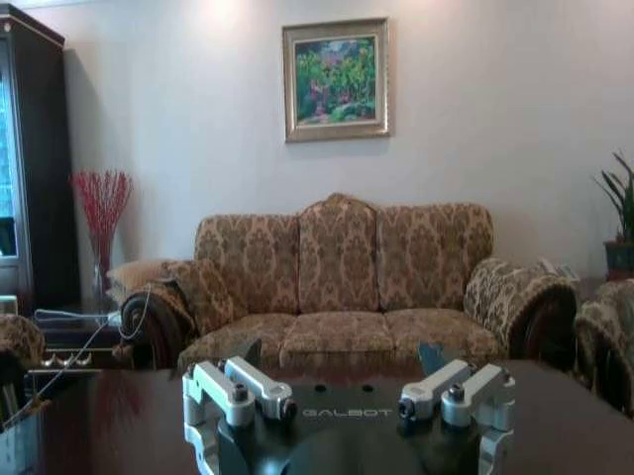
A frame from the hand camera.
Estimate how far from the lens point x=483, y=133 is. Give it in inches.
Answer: Approximately 93.8 in.
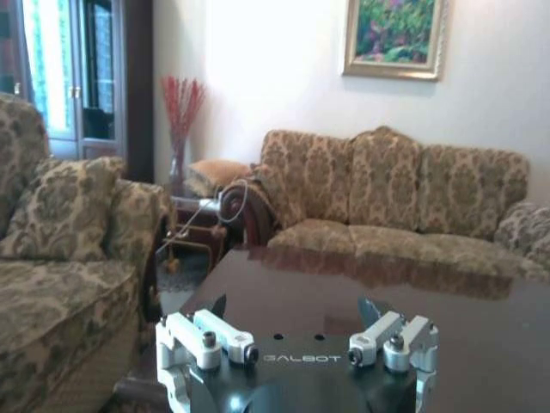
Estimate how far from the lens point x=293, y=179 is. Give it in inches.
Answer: Approximately 89.5 in.
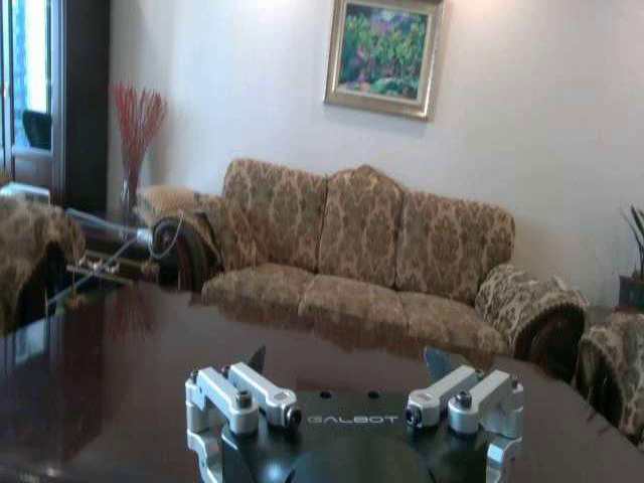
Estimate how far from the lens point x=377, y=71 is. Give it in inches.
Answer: Approximately 96.9 in.
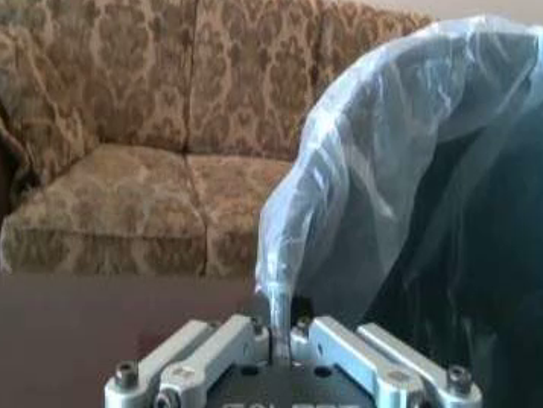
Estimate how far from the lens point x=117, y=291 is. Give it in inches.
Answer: Approximately 37.3 in.
